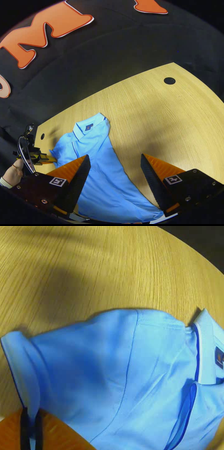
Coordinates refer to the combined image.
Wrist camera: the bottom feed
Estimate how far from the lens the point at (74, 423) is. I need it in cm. 13.8
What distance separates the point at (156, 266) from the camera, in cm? 22.3
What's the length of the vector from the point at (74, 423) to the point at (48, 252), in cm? 19.7
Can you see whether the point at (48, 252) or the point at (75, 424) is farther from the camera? point at (48, 252)
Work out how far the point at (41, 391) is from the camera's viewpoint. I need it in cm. 12.9
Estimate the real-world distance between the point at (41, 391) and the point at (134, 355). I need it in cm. 9.6
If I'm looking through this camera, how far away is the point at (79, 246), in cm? 17.8
